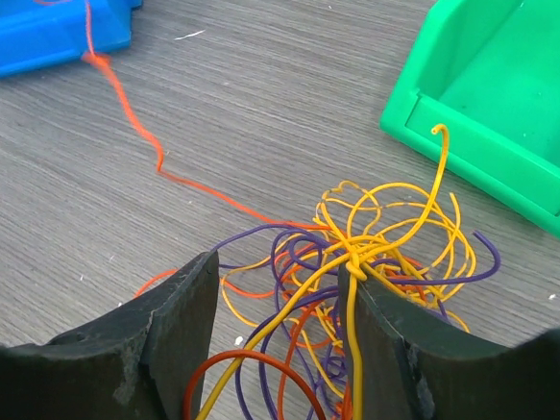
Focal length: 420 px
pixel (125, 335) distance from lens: 8 cm
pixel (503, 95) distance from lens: 27 cm
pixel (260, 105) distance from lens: 30 cm
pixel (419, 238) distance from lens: 24 cm
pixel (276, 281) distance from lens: 24 cm
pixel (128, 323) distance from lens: 8 cm
